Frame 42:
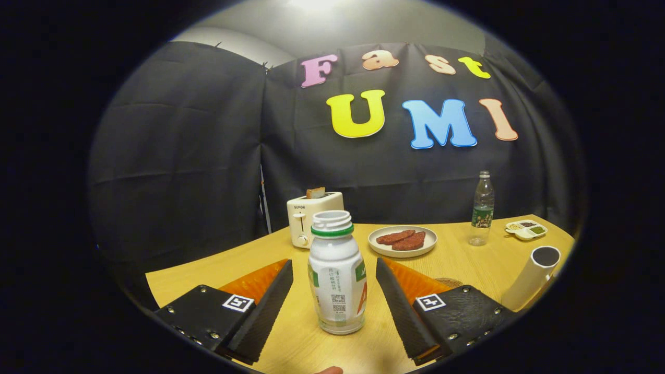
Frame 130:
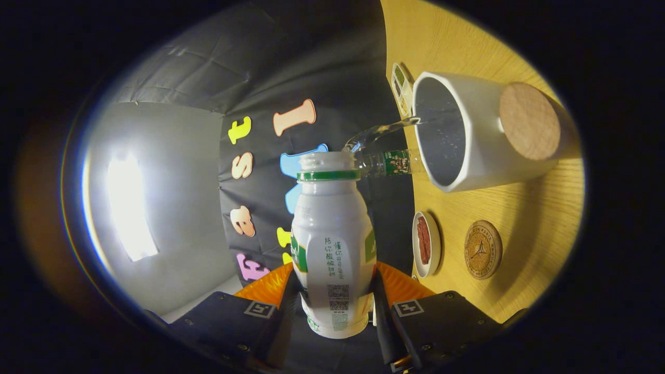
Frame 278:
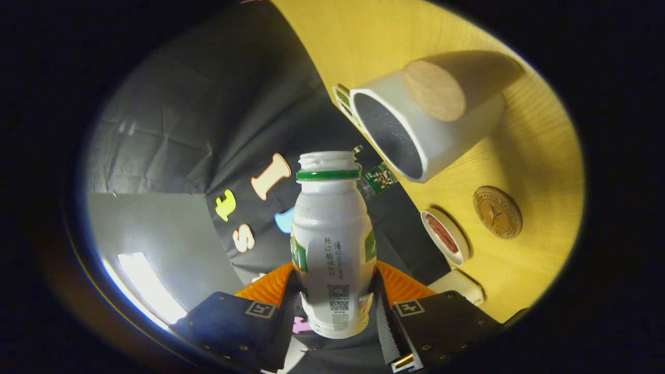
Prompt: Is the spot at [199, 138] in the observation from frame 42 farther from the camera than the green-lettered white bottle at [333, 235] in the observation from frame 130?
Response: Yes

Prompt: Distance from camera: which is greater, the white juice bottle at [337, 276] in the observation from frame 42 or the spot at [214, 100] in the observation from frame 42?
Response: spot at [214, 100] in the observation from frame 42

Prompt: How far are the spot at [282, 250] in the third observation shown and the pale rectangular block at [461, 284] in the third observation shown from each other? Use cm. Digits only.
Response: 87.8

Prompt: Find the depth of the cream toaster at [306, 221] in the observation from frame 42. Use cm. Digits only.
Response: 44.3

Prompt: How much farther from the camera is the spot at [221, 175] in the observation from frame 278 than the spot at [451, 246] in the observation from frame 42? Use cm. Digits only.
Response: 66.6

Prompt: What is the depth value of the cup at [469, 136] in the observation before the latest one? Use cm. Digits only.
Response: 5.4

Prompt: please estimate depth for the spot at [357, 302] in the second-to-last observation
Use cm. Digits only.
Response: 8.9

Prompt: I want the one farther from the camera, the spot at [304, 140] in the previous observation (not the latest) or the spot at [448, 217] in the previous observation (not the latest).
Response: spot at [304, 140] in the previous observation (not the latest)

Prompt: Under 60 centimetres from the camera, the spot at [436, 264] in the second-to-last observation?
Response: Yes

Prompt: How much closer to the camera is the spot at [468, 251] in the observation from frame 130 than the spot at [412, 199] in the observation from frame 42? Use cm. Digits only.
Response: 51.7

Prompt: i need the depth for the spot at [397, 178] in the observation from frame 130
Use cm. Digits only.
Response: 70.9

